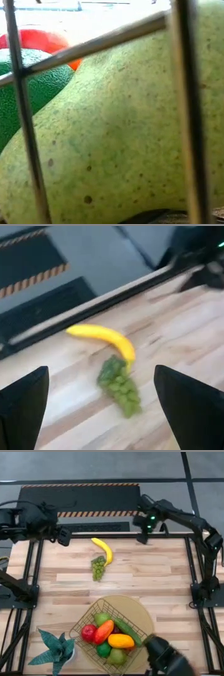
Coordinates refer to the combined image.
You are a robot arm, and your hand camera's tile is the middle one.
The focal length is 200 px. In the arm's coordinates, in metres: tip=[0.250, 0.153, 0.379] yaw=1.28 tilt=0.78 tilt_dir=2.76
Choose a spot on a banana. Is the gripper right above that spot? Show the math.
Banana: at (104, 338)
Where the gripper would land: (73, 418)
Gap right in the image ≈ 0.072 m
Gap up in the image ≈ 0.194 m
Image right, in the arm's axes = (cos(yaw), sin(yaw)) = (cos(1.28), sin(1.28)) = (0.287, 0.958)
Image up, in the arm's axes = (-sin(yaw), cos(yaw)) = (-0.958, 0.287)
Move = gap right × image right + gap up × image up = 0.072 × (0.287, 0.958) + 0.194 × (-0.958, 0.287) = (-0.165, 0.125) m
Goal = tip + move = (0.250, 0.153) + (-0.165, 0.125) = (0.085, 0.278) m
Length of the move = √((-0.165)² + 0.125²) = 0.207 m
Lined up (within 0.02 m)? 0.207 ≥ 0.02, so no
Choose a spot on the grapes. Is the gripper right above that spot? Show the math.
Grapes: at (119, 385)
Where the gripper would land: (73, 418)
Gap right in the image ≈ 0.101 m
Gap up in the image ≈ 0.070 m
Image right, in the arm's axes = (cos(yaw), sin(yaw)) = (cos(1.28), sin(1.28)) = (0.287, 0.958)
Image up, in the arm's axes = (-sin(yaw), cos(yaw)) = (-0.958, 0.287)
Move = gap right × image right + gap up × image up = 0.101 × (0.287, 0.958) + 0.070 × (-0.958, 0.287) = (-0.038, 0.117) m
Goal = tip + move = (0.250, 0.153) + (-0.038, 0.117) = (0.212, 0.270) m
Length of the move = √((-0.038)² + 0.117²) = 0.123 m
Lined up (within 0.02 m)? 0.123 ≥ 0.02, so no
